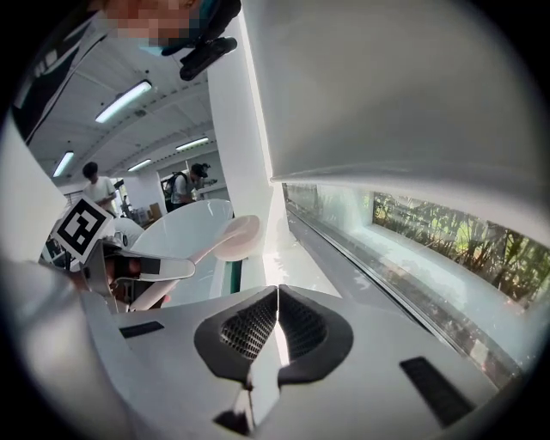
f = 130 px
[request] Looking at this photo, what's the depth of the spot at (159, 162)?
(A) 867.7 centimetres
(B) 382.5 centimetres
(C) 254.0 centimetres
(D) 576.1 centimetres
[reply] B
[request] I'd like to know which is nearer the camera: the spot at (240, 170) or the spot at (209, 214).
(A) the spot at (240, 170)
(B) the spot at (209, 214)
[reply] A
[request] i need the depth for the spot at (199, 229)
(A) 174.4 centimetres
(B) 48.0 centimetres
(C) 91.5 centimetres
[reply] C
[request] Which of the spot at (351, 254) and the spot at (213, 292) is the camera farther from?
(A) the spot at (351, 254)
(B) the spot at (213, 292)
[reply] A
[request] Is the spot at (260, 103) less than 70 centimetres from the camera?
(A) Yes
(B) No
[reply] A
